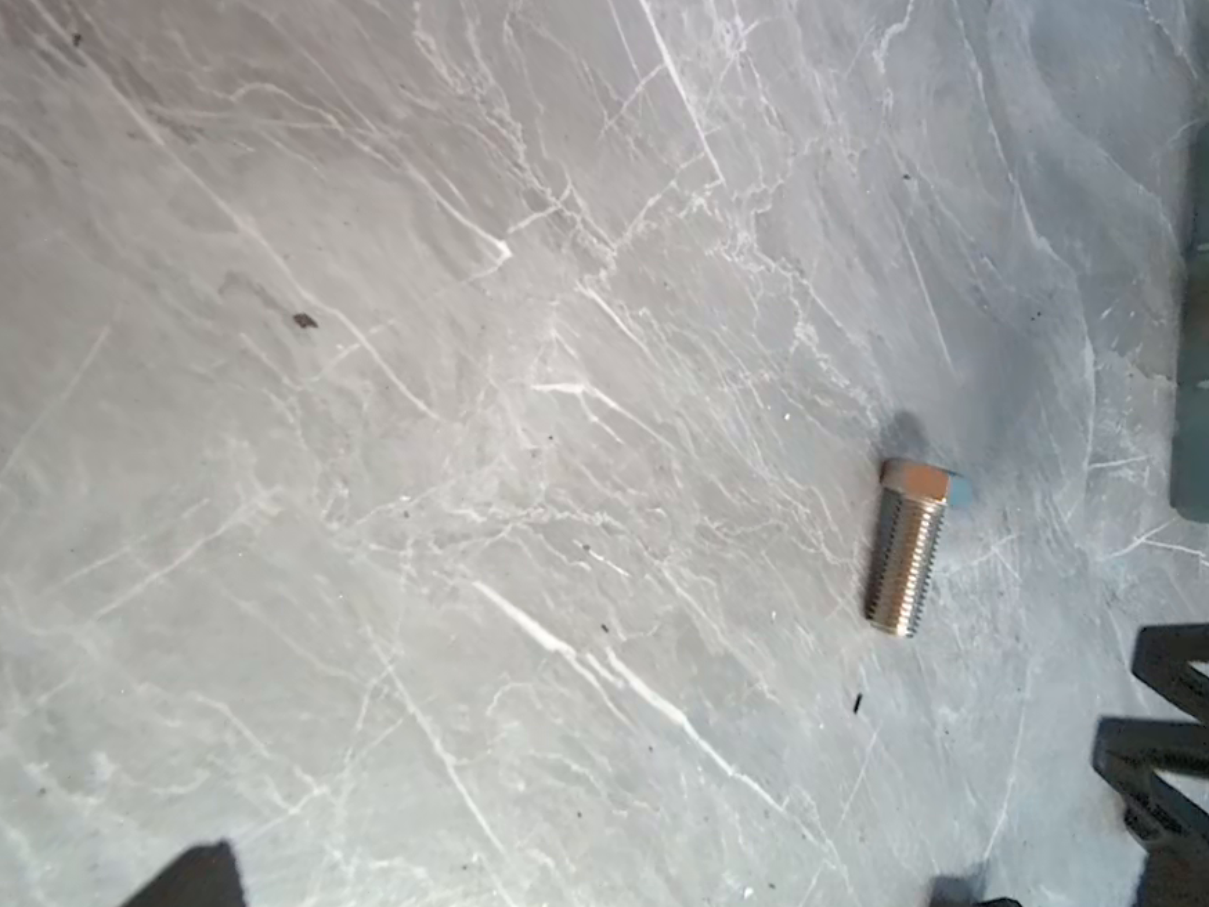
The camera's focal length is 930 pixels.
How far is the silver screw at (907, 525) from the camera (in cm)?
27.3
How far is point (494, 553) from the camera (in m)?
0.199
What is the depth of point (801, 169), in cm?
26.9
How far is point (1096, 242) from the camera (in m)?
0.404
